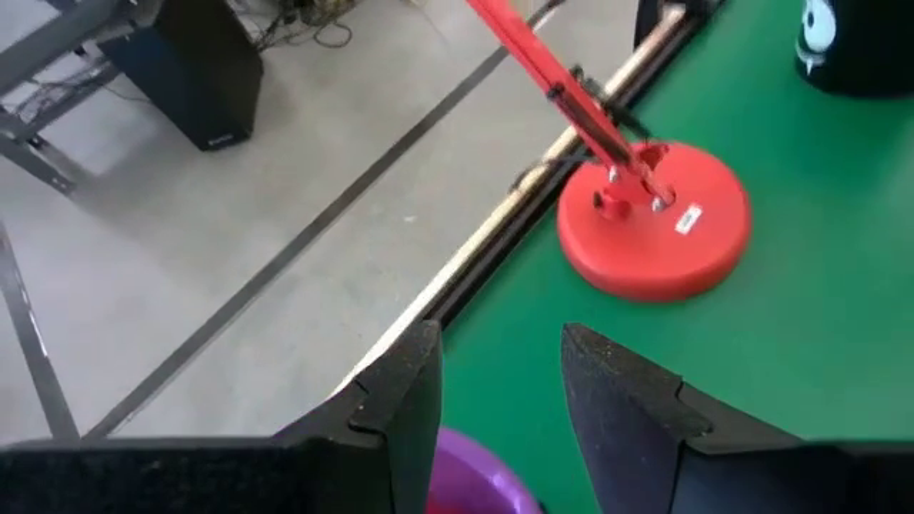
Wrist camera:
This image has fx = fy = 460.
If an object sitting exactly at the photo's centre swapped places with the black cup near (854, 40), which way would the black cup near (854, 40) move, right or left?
Left
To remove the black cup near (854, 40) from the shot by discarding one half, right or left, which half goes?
Right
